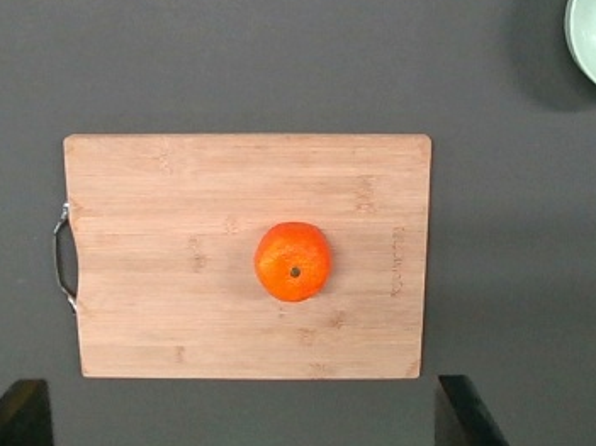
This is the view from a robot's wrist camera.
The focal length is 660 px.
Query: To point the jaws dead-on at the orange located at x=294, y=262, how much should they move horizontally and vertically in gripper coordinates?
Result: 0.6 inches to the right; 1.9 inches down
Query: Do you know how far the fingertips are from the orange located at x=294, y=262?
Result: 15.4 inches
